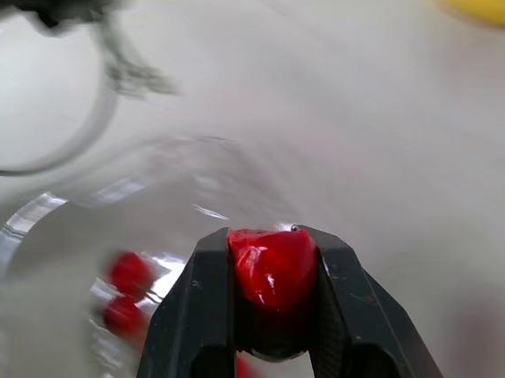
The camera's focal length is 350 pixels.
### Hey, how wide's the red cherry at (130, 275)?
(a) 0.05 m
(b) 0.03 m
(b) 0.03 m

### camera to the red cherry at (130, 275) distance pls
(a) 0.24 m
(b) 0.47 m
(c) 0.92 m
(a) 0.24 m

